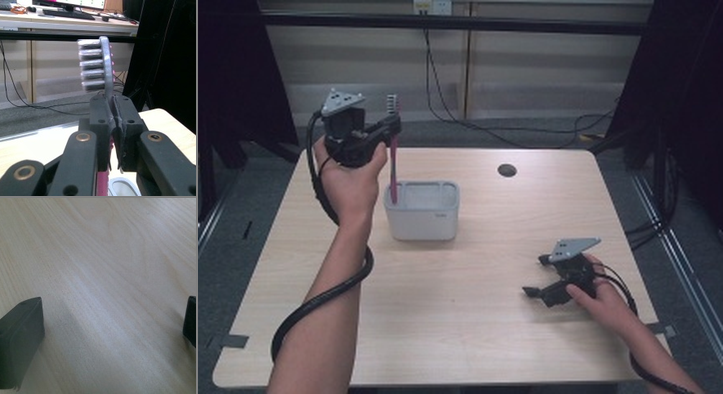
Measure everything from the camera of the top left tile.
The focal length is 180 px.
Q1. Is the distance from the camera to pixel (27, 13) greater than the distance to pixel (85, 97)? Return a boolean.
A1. false

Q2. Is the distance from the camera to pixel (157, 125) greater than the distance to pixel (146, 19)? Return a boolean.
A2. false

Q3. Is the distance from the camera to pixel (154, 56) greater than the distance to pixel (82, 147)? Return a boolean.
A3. true

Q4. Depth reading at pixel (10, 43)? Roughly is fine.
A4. Roughly 1.2 m.

